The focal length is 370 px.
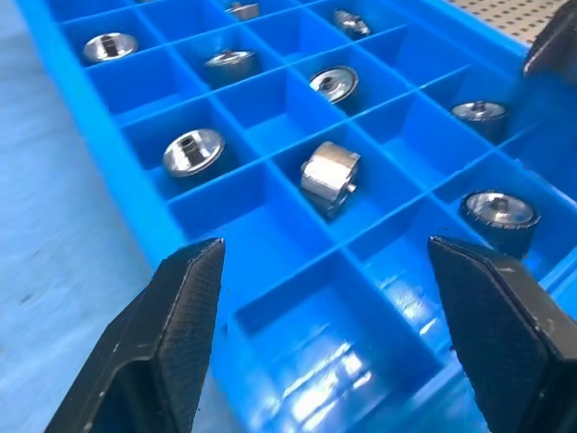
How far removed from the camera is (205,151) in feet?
0.62

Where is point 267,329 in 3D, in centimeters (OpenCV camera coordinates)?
(-0.9, 5.1, 16.1)

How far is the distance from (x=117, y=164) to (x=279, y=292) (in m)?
0.09

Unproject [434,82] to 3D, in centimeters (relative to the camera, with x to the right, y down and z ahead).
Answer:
(8.8, -8.1, 21.9)

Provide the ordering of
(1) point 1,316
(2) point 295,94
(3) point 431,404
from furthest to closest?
(2) point 295,94
(1) point 1,316
(3) point 431,404

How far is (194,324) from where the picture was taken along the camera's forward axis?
2.99 inches

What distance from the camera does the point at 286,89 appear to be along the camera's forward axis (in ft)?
0.75

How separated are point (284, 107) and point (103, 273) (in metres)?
0.15

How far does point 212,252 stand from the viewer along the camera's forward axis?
93mm

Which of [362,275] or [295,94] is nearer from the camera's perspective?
[362,275]

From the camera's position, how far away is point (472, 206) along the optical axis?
0.18 m

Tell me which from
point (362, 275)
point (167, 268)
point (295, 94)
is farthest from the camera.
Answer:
point (295, 94)

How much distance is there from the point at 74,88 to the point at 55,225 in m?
0.08

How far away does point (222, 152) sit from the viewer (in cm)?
18.8

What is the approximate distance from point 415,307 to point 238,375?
0.10m

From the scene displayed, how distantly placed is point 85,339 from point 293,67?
0.19 meters

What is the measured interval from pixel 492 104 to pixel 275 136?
5.34 inches

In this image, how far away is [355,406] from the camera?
0.478 ft

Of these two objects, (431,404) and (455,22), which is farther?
(455,22)

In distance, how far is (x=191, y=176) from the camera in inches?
7.16

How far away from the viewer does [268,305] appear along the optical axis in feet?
0.49

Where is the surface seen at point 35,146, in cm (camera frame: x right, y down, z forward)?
(-16.5, -4.6, 23.3)

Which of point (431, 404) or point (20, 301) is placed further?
point (20, 301)
